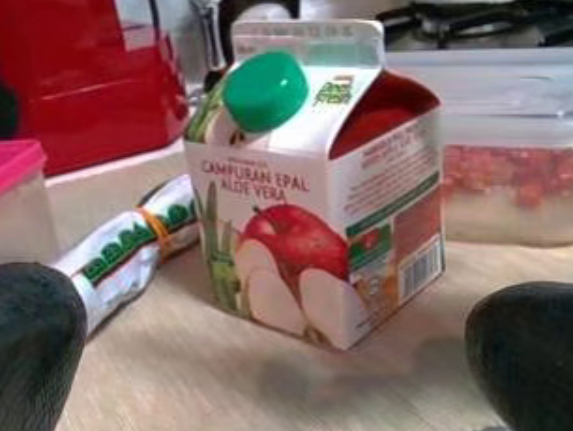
<question>Between the beige mat seen at (212, 401) and the carton seen at (317, 207), what's the distance?</question>
<answer>0.071 m</answer>
<question>How far away from the viewer does the carton seen at (317, 207) sit?</question>
<answer>0.246 m</answer>
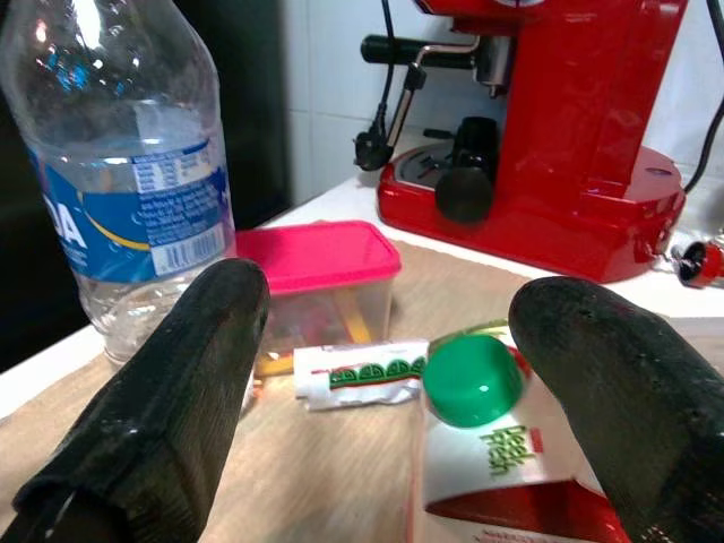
<question>Between the green cap seen at (472, 381) and the spot at pixel (82, 42), what's the distance?</question>
<answer>0.147 m</answer>
<question>How far away from the viewer does the spot at pixel (318, 473) sit?</question>
<answer>0.204 m</answer>
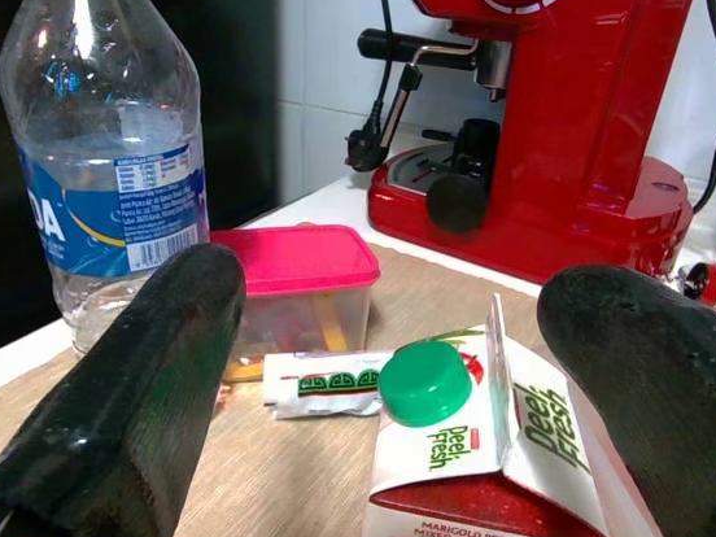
<question>Between the small tube seen at (328, 381) and the small apple juice carton seen at (492, 493), what's the distance?</question>
<answer>0.119 m</answer>
<question>How far away from the viewer does the small apple juice carton seen at (492, 493) sit?</question>
<answer>0.144 m</answer>
